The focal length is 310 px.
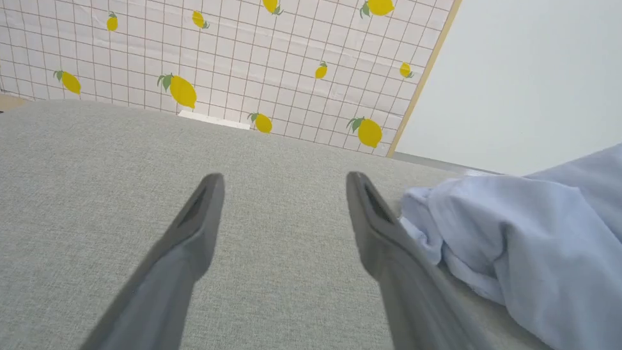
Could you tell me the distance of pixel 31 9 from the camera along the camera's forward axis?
0.73 m

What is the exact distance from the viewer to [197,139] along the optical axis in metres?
0.38

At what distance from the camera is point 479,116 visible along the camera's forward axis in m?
1.20

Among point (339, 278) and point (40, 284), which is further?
point (339, 278)

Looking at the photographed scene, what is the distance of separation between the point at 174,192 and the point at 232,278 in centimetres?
10.8

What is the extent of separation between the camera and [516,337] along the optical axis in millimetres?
257

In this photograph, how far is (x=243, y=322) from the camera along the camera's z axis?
0.20 metres

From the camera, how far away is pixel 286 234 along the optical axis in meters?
0.28

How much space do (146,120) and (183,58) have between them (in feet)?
1.76

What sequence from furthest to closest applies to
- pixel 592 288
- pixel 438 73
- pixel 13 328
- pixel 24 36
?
1. pixel 438 73
2. pixel 24 36
3. pixel 592 288
4. pixel 13 328

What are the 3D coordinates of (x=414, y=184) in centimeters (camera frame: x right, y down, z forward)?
(13.4, 1.2, 42.9)

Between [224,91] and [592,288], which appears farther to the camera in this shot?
[224,91]

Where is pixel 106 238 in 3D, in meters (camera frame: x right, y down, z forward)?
(-0.155, 0.048, 0.221)

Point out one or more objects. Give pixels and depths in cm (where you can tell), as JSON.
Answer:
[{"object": "garment", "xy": [561, 262]}, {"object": "tiled lemon-pattern panel", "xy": [222, 24], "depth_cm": 80.7}]

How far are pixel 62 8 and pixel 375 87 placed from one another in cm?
90.7

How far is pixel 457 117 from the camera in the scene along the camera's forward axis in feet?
3.93

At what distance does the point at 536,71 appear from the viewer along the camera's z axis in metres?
1.12

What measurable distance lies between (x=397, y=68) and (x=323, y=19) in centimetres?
25.4
